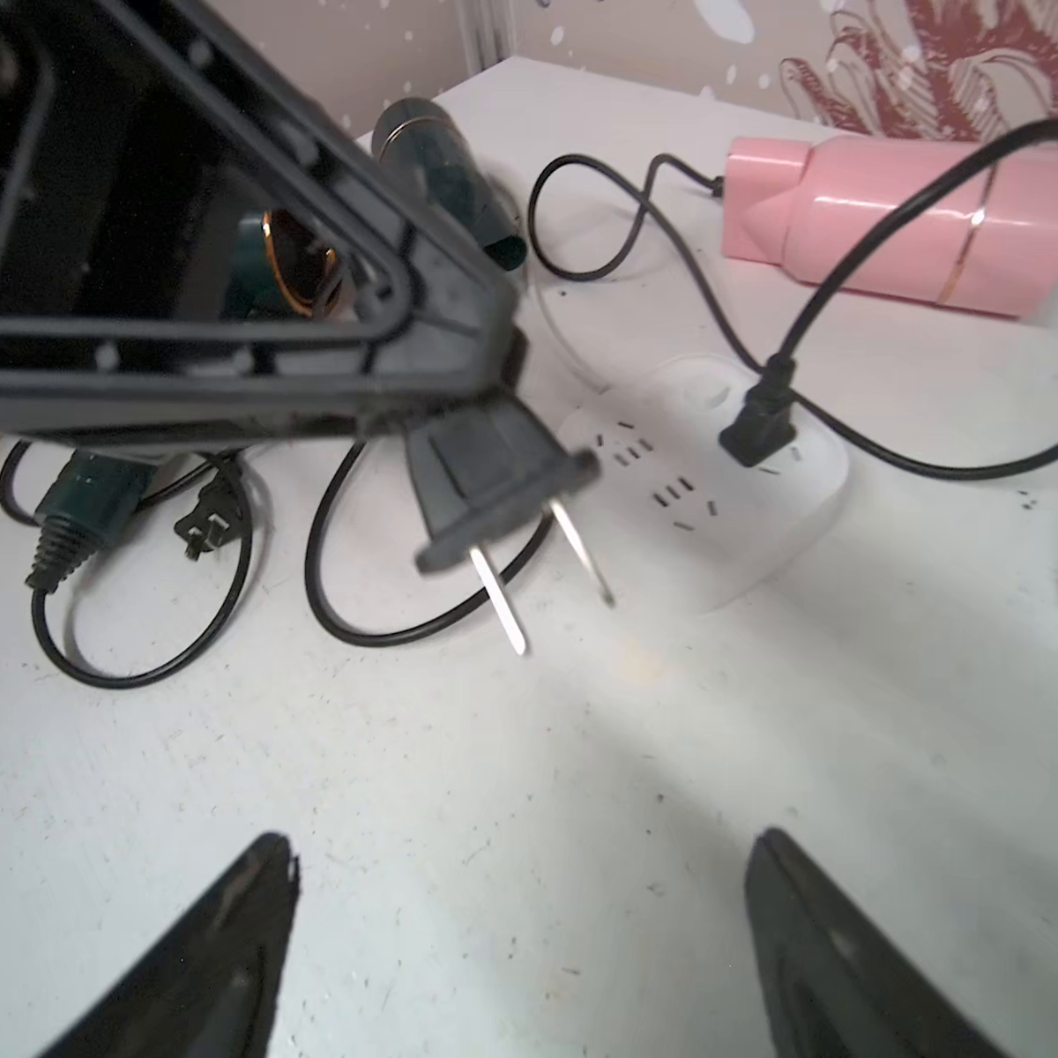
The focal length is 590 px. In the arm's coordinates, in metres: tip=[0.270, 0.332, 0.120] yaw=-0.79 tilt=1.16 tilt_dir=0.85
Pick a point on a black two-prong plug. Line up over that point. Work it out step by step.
Black two-prong plug: pixel (494, 472)
Where the gripper would land: (576, 951)
Error right in the image ≈ 0.003 m
Error up in the image ≈ 0.033 m
Image right, in the arm's axes = (cos(yaw), sin(yaw)) = (cos(-0.79), sin(-0.79)) = (0.704, -0.710)
Image up, in the arm's axes = (-sin(yaw), cos(yaw)) = (0.710, 0.704)
Move = error right × image right + error up × image up = 0.003 × (0.704, -0.710) + 0.033 × (0.710, 0.704) = (0.026, 0.021) m
New position = tip + move = (0.270, 0.332) + (0.026, 0.021) = (0.296, 0.353) m
Length of the move = √(0.026² + 0.021²) = 0.033 m
Lined up before the move (within 0.02 m)? 0.033 ≥ 0.02, so no
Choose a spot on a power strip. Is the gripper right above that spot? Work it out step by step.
Power strip: pixel (688, 523)
Where the gripper would land: (576, 951)
Error right in the image ≈ 0.050 m
Error up in the image ≈ 0.120 m
Image right, in the arm's axes = (cos(yaw), sin(yaw)) = (cos(-0.79), sin(-0.79)) = (0.704, -0.710)
Image up, in the arm's axes = (-sin(yaw), cos(yaw)) = (0.710, 0.704)
Move = error right × image right + error up × image up = 0.050 × (0.704, -0.710) + 0.120 × (0.710, 0.704) = (0.120, 0.049) m
New position = tip + move = (0.270, 0.332) + (0.120, 0.049) = (0.390, 0.381) m
Length of the move = √(0.120² + 0.049²) = 0.130 m
Lined up (within 0.02 m)? 0.130 ≥ 0.02, so no
